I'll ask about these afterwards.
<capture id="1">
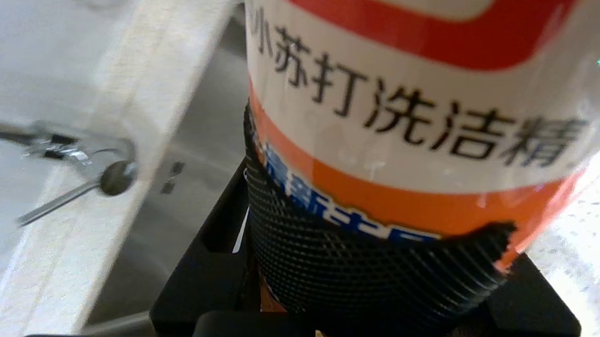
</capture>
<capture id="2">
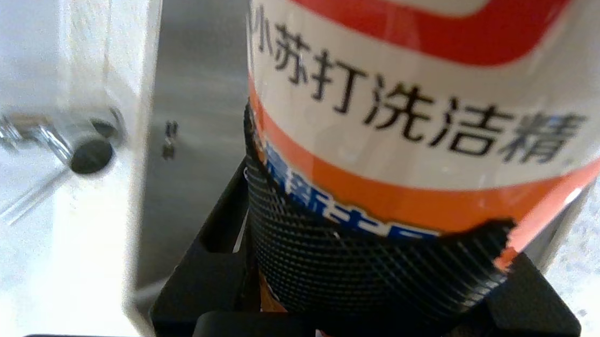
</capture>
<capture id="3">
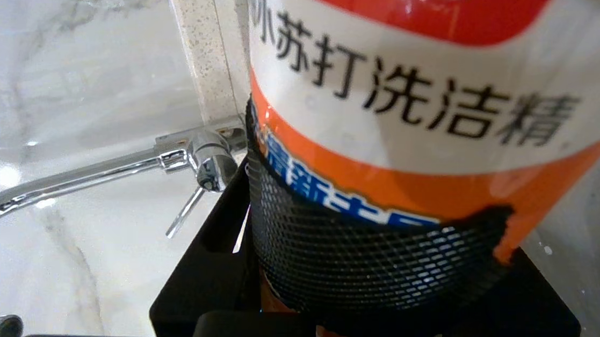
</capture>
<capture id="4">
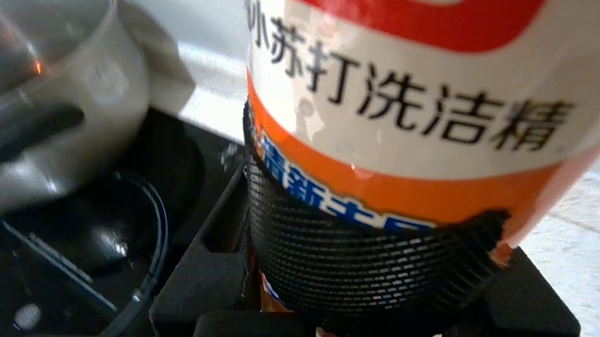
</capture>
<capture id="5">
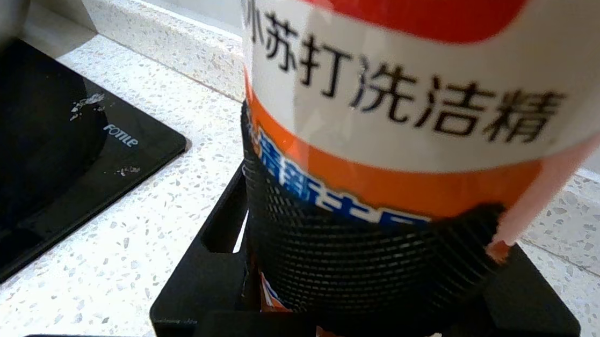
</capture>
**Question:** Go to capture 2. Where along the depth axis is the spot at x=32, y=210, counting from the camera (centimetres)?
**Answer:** 46.3 centimetres.

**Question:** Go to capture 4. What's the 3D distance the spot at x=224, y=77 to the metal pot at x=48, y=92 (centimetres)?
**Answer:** 17.1 centimetres.

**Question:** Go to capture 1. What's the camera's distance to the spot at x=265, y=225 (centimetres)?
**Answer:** 7.6 centimetres.

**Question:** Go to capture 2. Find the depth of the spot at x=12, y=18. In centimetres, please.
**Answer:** 37.2 centimetres.

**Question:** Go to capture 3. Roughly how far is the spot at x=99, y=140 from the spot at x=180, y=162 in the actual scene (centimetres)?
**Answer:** 11.5 centimetres.

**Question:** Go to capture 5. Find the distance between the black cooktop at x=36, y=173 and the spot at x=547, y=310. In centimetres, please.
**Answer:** 25.9 centimetres.

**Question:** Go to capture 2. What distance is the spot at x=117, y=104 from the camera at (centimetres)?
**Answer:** 43.1 centimetres.

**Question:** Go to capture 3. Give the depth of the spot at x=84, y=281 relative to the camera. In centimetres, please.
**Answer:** 50.4 centimetres.

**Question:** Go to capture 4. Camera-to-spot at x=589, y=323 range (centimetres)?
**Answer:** 21.5 centimetres.

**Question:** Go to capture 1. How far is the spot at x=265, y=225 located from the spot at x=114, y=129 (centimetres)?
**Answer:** 48.1 centimetres.

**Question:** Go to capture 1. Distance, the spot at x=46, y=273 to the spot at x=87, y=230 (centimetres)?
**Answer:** 8.5 centimetres.

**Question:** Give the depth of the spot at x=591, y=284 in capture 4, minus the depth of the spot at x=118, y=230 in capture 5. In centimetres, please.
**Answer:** 3.6 centimetres.

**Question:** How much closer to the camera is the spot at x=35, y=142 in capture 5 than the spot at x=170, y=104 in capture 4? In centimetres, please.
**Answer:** 18.6 centimetres.

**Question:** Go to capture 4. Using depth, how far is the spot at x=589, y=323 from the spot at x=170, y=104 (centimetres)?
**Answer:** 43.4 centimetres.

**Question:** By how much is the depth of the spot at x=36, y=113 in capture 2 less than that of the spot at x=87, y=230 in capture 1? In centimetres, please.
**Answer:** 11.7 centimetres.

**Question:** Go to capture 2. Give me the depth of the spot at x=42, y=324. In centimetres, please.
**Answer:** 53.7 centimetres.

